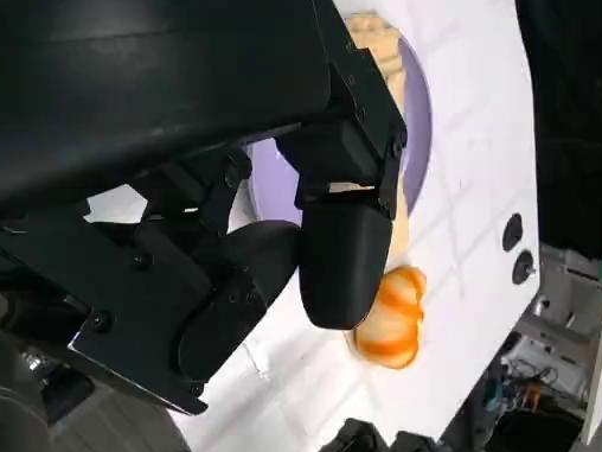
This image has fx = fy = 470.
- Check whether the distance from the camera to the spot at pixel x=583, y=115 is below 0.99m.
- yes
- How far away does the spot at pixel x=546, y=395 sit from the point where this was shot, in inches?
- 70.4in
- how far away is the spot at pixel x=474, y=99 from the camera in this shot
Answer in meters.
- 0.498m
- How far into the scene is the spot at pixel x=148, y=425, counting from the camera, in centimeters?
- 102.7cm
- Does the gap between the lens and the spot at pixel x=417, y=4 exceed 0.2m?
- yes
